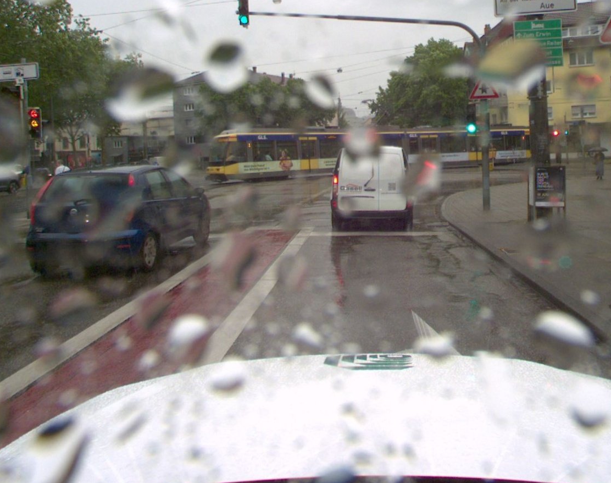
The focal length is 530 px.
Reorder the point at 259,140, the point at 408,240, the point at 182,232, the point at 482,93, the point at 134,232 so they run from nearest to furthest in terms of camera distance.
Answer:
the point at 134,232, the point at 182,232, the point at 408,240, the point at 482,93, the point at 259,140

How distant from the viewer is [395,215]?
10642 millimetres

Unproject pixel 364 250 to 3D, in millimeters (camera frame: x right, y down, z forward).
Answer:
(1001, 125, 8823)

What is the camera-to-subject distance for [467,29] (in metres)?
11.0

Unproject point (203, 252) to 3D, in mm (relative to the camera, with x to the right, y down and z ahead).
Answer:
(-1613, 141, 9041)

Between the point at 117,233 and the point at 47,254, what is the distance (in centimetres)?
91

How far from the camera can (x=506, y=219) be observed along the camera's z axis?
12.1 m

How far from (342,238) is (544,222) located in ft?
14.7

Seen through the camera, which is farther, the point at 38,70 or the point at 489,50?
the point at 38,70

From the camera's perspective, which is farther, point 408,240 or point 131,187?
point 408,240

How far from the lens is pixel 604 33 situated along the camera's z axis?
11.2ft

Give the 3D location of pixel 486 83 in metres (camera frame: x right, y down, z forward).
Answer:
(5.03, -4.26, 13.84)

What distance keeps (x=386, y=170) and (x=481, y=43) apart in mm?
3686

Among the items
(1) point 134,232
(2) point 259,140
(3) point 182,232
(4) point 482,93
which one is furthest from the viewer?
(2) point 259,140

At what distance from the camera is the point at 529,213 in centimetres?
1176

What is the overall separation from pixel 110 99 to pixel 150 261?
72.4 m

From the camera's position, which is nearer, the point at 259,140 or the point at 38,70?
the point at 38,70

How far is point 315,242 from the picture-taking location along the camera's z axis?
969 cm

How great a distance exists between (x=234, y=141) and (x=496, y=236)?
24.5 meters

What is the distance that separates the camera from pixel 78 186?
722 centimetres

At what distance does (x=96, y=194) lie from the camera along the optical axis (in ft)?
23.9

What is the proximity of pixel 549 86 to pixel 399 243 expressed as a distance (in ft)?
16.6

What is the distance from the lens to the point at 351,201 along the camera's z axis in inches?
425
